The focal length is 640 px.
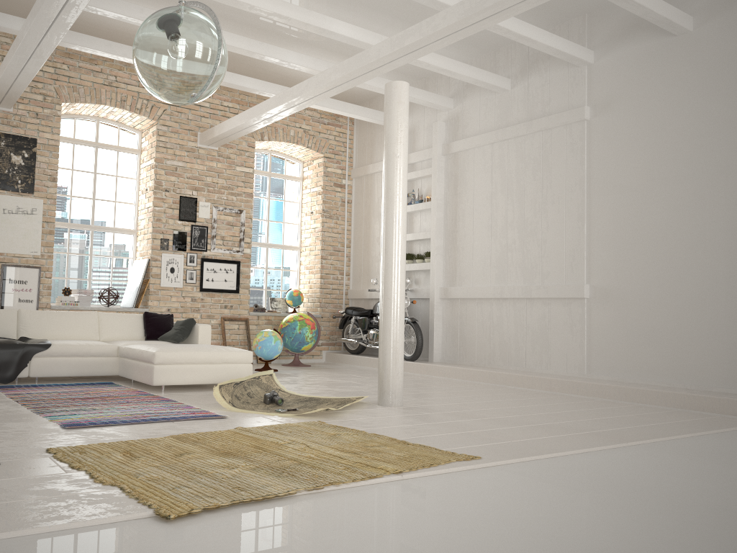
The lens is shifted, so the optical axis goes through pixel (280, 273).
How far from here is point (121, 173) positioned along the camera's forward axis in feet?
33.7

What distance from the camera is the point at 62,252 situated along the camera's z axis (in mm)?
9734

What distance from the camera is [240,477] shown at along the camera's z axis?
3210mm

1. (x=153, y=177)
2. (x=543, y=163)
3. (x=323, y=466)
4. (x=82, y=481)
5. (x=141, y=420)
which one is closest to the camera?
(x=82, y=481)

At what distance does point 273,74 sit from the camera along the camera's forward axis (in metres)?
10.6

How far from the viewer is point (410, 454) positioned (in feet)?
12.7

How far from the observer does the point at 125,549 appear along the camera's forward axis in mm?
2276

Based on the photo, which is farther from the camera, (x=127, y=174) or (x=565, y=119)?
(x=127, y=174)

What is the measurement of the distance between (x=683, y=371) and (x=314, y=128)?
695 centimetres

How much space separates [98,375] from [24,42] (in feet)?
11.8

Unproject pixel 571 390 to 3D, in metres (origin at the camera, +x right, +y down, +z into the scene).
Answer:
(3.37, 1.36, 7.42)

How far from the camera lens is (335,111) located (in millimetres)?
10267

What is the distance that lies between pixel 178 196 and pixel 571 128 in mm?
5667

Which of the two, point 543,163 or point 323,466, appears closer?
point 323,466

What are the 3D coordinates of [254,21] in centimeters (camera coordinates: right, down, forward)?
(-35, -341, 872)

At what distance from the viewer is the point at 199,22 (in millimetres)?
3213

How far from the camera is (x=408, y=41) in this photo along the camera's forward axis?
6264mm

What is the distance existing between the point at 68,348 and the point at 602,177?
21.8 feet

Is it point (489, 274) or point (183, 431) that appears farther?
point (489, 274)

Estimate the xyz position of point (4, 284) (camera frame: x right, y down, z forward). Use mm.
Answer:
(-3703, 146, 8629)

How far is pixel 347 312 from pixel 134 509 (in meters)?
8.58

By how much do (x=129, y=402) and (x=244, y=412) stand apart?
107 cm

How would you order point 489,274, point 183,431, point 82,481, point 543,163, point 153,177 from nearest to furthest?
point 82,481 < point 183,431 < point 543,163 < point 489,274 < point 153,177
